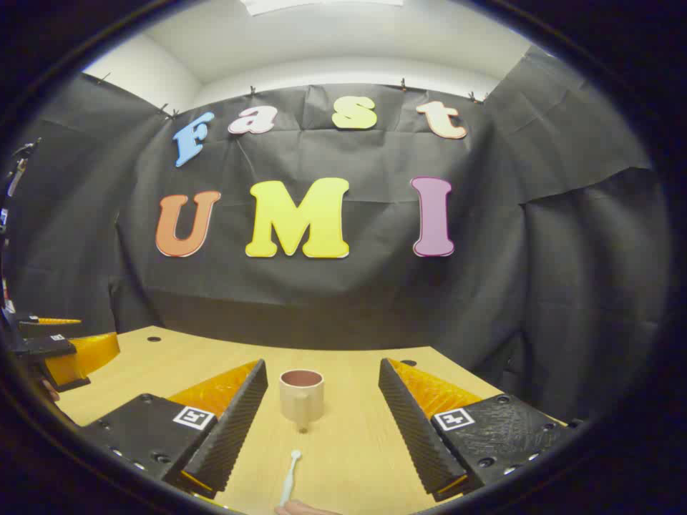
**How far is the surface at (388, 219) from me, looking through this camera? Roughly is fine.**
61 centimetres

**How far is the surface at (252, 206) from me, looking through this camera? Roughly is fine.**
62 centimetres

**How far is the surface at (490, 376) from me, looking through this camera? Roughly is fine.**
62 centimetres

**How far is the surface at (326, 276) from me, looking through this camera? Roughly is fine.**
63 centimetres

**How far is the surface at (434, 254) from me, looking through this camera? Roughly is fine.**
62 centimetres

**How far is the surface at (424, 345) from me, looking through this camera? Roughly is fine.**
65 centimetres

